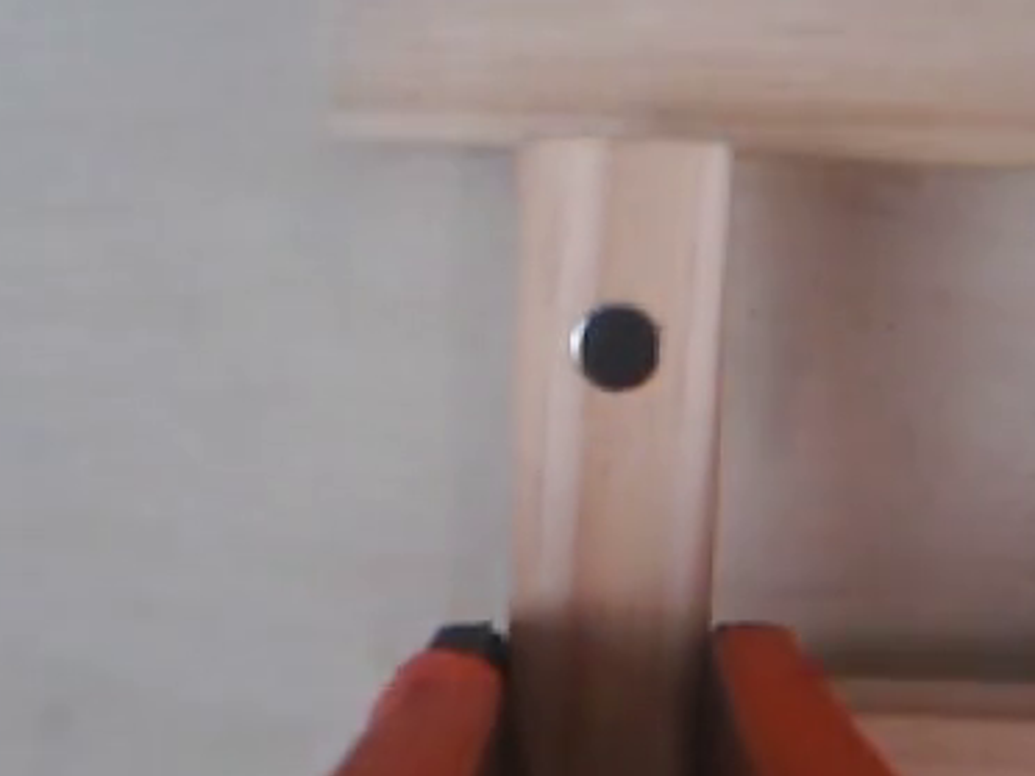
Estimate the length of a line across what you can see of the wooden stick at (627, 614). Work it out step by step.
True span ≈ 1.5 cm
Edge pixels: (514, 612), (709, 617)
Span in pixels = √((709 - 514)² + (617 - 612)²) = 195 px
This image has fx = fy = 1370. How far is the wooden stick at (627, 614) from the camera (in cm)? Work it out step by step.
Depth = focal length · true span / span in pixels = 1370 · 1.5 / 195 = 10.5 cm
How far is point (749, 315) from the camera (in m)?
0.15
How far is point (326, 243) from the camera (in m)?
0.15
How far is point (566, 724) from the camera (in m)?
0.10
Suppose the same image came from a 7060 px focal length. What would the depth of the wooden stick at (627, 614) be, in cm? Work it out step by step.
Depth = focal length · true span / span in pixels = 7060 · 1.5 / 195 = 54.3 cm
